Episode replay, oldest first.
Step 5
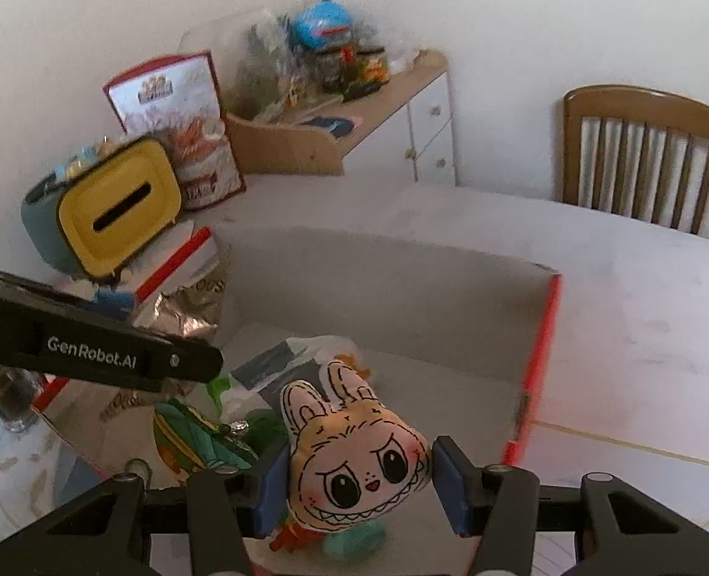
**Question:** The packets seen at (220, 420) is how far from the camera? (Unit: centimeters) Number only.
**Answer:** 28.8

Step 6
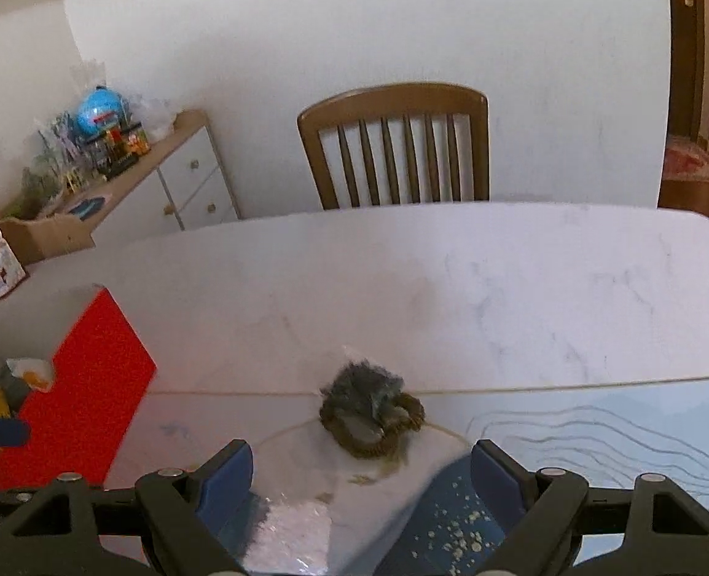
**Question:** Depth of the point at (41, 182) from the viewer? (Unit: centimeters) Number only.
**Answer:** 86.5

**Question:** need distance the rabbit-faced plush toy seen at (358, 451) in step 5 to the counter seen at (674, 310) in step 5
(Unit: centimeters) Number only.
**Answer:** 37.2

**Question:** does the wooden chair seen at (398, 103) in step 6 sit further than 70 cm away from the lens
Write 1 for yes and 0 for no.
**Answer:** 1

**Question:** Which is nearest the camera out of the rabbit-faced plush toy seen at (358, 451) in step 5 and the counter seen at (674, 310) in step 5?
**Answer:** rabbit-faced plush toy

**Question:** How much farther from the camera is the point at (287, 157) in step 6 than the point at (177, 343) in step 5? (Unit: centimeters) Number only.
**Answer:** 109.0

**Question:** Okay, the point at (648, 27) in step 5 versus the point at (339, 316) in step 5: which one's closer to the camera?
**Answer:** point at (339, 316) in step 5

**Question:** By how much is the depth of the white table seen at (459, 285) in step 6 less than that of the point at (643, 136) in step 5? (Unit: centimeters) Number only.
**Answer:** 40.8

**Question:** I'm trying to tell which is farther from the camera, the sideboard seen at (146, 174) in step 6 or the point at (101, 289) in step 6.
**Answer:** sideboard seen at (146, 174) in step 6

